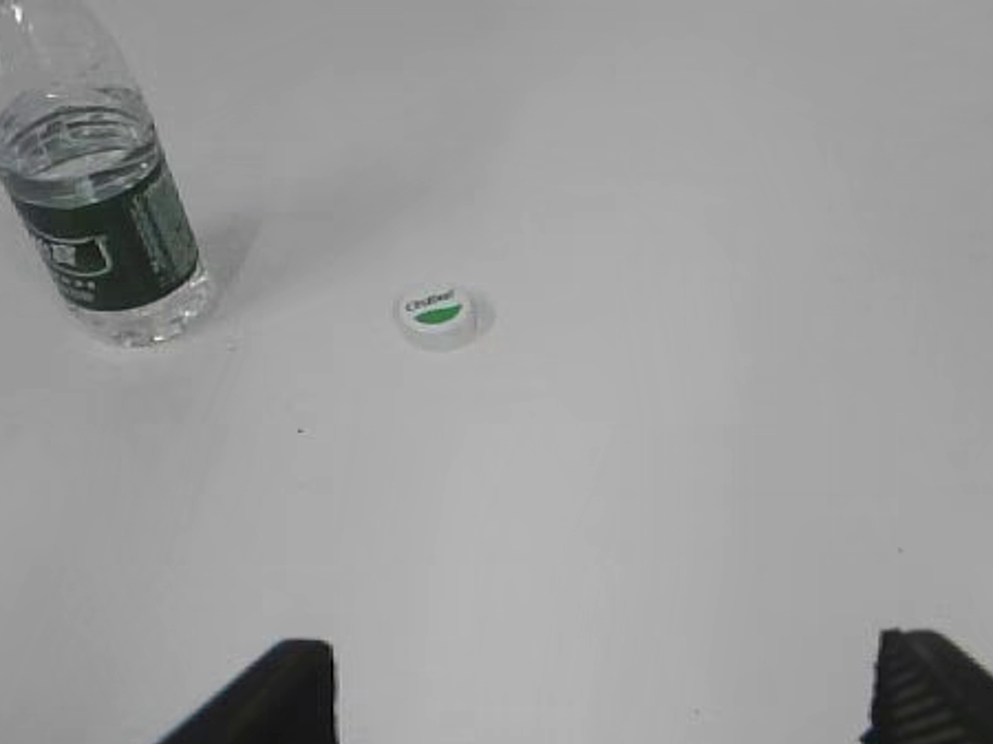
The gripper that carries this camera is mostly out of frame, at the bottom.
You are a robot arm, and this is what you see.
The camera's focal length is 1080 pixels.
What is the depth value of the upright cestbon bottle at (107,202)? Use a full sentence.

From the look of it, the upright cestbon bottle at (107,202) is 15.8 in from the camera.

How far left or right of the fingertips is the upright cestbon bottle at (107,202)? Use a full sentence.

To be in line with the upright cestbon bottle at (107,202), the fingertips should slide 7.0 in to the left.

